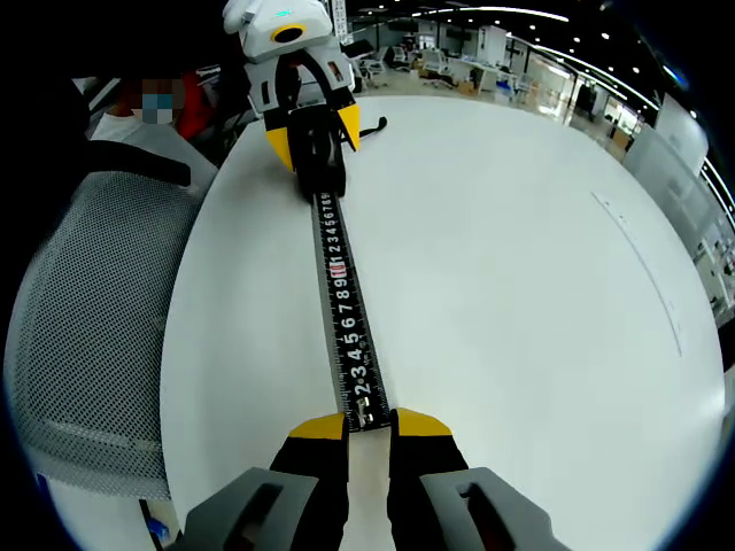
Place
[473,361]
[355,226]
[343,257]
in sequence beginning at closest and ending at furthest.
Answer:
[473,361] < [343,257] < [355,226]

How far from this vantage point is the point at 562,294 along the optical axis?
160 mm

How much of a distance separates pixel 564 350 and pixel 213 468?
0.268 meters

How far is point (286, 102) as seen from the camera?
18.1 cm

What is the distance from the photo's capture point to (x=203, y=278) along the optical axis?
0.611 ft

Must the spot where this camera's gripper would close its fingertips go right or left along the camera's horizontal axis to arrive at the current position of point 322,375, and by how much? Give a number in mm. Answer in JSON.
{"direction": "left", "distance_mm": 34}

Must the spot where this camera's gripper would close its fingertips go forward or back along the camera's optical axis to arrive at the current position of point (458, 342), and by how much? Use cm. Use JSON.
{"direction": "forward", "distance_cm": 2.3}

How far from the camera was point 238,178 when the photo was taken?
0.269m

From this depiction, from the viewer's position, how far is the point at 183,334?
0.521 ft

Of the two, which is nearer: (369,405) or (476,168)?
(369,405)

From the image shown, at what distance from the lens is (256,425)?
0.126m

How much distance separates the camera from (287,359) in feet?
0.486

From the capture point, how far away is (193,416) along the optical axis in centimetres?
12.6

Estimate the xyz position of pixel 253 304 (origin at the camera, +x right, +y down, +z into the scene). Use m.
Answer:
(-0.089, 0.010, 0.170)

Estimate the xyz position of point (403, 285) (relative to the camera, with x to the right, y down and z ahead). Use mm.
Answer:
(23, -4, 170)

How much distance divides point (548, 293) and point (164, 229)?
40.5 cm

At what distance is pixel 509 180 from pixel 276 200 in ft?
0.883

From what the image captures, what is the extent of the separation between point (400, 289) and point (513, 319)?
0.087 metres

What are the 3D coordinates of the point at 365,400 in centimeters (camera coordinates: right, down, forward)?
(-0.2, 5.7, 11.8)

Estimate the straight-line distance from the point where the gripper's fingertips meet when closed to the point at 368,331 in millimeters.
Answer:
42

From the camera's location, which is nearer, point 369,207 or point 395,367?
point 395,367

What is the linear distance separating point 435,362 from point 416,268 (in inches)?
2.78

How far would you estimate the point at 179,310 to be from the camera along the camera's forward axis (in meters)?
0.170

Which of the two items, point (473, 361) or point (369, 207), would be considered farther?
point (369, 207)

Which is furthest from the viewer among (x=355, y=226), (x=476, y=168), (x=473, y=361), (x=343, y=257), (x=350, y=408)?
(x=476, y=168)

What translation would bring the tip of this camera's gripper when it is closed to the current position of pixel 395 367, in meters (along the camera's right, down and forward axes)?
(0.011, -0.015, 0.017)

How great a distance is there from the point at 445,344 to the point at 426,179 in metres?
0.174
